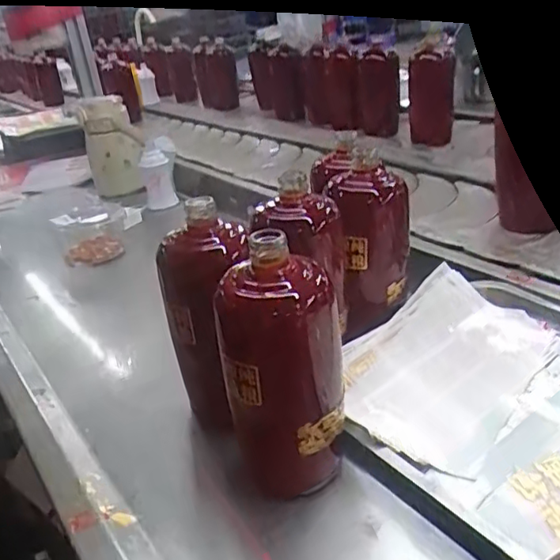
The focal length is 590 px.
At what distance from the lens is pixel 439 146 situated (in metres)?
1.148

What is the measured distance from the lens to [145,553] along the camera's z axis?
1.296ft

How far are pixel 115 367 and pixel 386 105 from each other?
850 millimetres

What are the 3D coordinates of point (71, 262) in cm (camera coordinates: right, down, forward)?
(-31.6, -2.7, 88.7)

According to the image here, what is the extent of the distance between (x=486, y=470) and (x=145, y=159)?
2.762ft

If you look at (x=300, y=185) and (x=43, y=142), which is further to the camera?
(x=43, y=142)

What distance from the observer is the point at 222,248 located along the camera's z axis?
45.6cm

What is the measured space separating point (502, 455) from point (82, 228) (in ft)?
2.281

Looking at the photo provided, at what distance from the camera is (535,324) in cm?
56.7

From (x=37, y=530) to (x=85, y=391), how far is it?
34.2cm

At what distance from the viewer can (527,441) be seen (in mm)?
449

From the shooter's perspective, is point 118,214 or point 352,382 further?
point 118,214

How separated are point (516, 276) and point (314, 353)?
1.096 ft

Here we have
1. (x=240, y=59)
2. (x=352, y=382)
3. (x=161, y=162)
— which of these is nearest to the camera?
(x=352, y=382)

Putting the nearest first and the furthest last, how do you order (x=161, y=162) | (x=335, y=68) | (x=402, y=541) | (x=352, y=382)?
(x=402, y=541), (x=352, y=382), (x=161, y=162), (x=335, y=68)

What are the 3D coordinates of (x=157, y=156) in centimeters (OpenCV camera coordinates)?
(-23.6, -23.8, 112.4)

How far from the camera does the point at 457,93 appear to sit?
1.542 m

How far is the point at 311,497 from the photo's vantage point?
1.413ft

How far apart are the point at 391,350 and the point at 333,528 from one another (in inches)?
7.48

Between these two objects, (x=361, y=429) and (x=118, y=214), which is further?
(x=118, y=214)

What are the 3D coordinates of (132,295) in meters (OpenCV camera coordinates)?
(-0.320, 0.033, 1.272)

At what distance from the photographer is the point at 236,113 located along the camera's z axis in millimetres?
1860

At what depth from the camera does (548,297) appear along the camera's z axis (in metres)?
0.596
